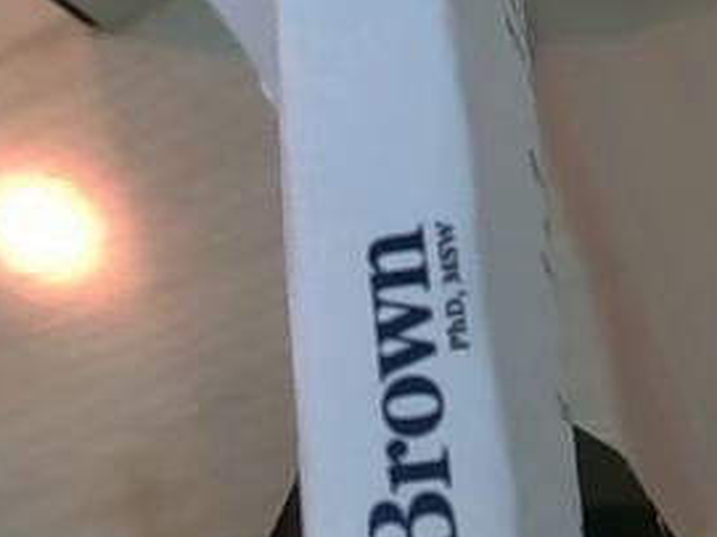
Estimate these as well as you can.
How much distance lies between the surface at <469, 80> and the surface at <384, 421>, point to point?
about 2.4 centimetres
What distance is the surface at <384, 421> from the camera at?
about 6.6 centimetres
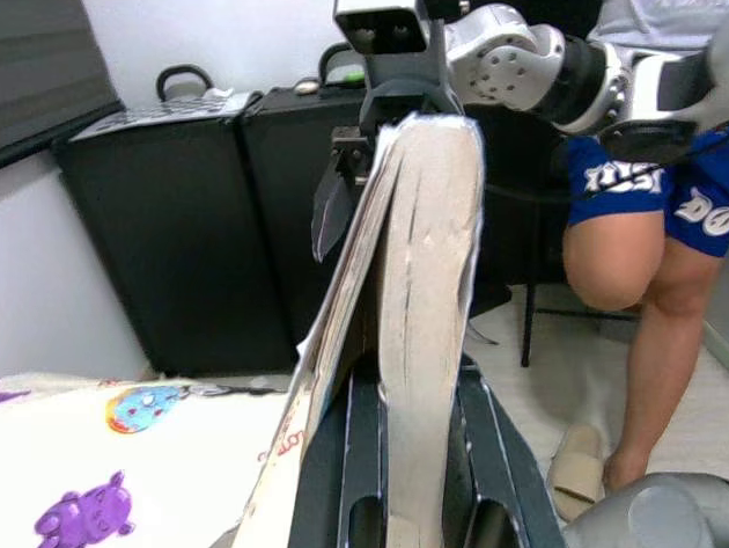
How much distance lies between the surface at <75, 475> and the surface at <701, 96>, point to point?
about 77.9 centimetres
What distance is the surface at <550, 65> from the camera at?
about 32.8 centimetres
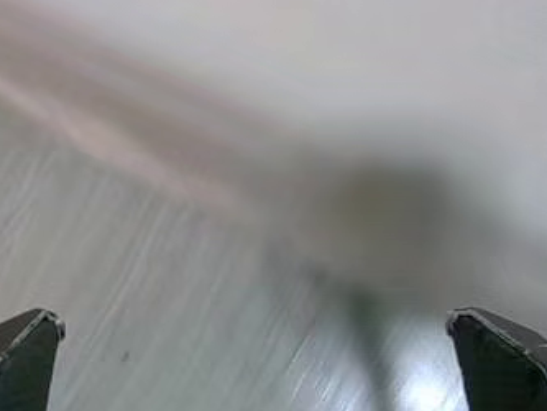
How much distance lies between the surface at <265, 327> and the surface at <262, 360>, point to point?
about 2.8 centimetres
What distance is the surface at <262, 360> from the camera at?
about 55.7 centimetres
